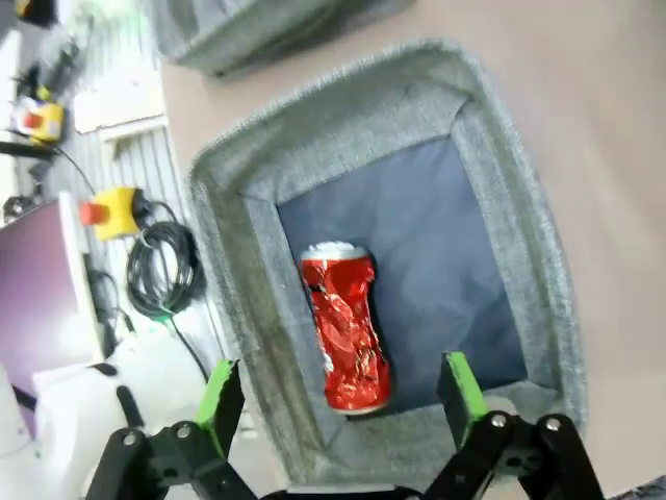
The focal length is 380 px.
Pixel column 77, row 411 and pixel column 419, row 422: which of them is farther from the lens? pixel column 77, row 411
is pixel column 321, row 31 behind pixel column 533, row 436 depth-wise yes
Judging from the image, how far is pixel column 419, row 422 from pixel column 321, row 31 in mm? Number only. 356
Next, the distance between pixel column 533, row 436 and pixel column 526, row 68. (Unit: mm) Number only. 279
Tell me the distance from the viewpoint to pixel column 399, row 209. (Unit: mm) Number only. 291
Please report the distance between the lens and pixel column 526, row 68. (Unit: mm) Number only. 250
